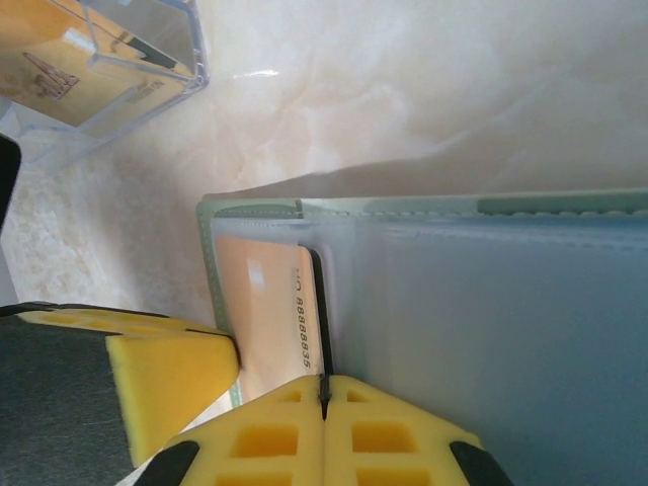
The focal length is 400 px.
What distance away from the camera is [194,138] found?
0.440 feet

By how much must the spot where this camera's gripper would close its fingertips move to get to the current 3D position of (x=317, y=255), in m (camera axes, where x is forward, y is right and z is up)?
(0.004, -0.002, 0.033)

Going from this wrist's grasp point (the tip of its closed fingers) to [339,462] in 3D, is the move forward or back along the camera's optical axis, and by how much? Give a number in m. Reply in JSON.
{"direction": "back", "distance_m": 0.035}

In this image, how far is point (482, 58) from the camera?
0.223 ft

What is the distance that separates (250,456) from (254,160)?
7.8cm

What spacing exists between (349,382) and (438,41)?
0.230 feet

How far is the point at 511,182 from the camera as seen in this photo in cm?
6.9

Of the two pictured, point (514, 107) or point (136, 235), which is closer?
point (514, 107)

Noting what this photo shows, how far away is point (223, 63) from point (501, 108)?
8.2 centimetres

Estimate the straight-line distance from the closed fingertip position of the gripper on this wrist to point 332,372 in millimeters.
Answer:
8

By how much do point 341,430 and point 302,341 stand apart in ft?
0.123

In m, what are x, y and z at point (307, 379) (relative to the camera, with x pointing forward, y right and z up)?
(0.088, -0.004, -0.029)

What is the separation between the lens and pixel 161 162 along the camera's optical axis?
0.506 feet

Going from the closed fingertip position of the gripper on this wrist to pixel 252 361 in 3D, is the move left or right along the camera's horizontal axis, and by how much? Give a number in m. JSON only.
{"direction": "left", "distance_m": 0.024}

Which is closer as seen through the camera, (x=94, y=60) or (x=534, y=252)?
(x=534, y=252)

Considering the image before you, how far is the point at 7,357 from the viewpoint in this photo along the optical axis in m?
0.098

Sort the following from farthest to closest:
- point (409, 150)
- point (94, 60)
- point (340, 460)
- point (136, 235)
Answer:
point (136, 235) → point (94, 60) → point (409, 150) → point (340, 460)

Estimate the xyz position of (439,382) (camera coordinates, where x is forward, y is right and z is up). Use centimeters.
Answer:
(7.8, 2.3, -2.6)

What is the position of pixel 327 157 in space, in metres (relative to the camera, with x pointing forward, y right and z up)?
(0.097, 0.001, 0.022)

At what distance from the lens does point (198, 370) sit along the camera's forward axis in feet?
0.393

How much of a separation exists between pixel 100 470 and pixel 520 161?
0.119 metres

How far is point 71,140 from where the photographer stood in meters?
0.219

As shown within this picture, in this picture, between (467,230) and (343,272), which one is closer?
(467,230)

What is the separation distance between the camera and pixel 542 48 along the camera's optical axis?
62 mm

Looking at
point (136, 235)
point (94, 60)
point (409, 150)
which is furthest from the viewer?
point (136, 235)

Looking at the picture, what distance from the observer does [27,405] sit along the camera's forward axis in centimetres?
9.8

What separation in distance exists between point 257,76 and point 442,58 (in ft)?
0.176
